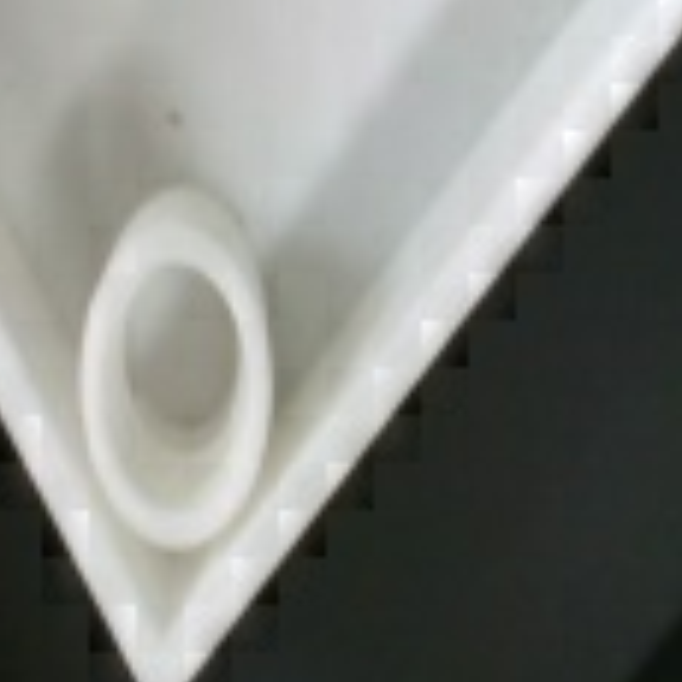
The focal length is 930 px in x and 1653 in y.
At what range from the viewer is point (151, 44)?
177mm

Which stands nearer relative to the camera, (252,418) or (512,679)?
(252,418)

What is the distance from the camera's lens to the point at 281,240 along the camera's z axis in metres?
0.18

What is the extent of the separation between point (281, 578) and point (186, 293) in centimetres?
3.9

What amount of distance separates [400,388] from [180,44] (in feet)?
0.19

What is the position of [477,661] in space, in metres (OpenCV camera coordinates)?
(0.029, 0.039, 0.201)

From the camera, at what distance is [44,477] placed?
0.15 m

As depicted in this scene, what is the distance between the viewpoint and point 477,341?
192 mm

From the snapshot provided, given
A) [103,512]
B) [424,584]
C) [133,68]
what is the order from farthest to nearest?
[424,584] → [133,68] → [103,512]

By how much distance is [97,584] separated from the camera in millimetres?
155

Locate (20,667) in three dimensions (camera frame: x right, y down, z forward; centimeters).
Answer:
(-6.7, 3.8, 19.1)

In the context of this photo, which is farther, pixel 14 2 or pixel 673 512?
pixel 673 512

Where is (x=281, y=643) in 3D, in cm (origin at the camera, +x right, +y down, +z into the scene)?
(-1.3, 3.6, 19.6)

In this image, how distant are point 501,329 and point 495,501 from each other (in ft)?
0.07

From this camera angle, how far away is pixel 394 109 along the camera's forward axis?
0.18m

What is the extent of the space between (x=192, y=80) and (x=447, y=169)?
0.05m

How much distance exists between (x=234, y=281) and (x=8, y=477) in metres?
0.06

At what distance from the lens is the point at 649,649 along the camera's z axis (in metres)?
0.20

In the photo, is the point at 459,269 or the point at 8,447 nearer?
the point at 459,269

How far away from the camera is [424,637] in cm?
19.9

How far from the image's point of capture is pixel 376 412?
0.527ft

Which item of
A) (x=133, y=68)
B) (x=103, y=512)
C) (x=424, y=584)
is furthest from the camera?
(x=424, y=584)

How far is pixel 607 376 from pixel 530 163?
4.8 centimetres
